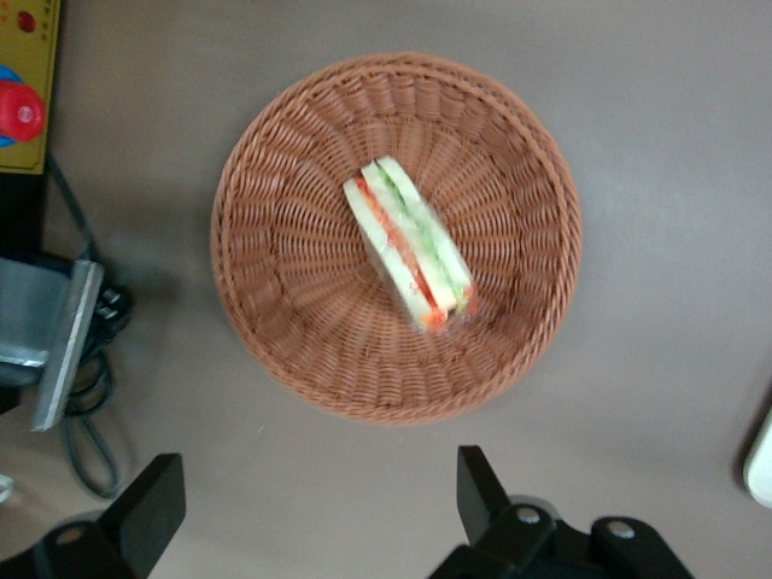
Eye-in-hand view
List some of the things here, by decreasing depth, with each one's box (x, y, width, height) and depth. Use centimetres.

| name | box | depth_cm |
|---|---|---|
| brown wicker basket | [211, 53, 370, 370] | 42.2 |
| wrapped sandwich | [344, 157, 132, 176] | 31.1 |

